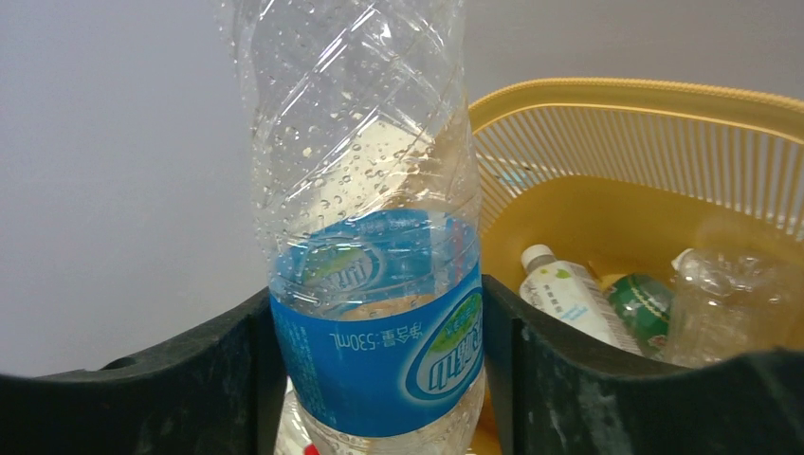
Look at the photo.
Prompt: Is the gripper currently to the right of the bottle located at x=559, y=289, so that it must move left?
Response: No

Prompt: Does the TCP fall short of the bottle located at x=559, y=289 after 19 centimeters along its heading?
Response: No

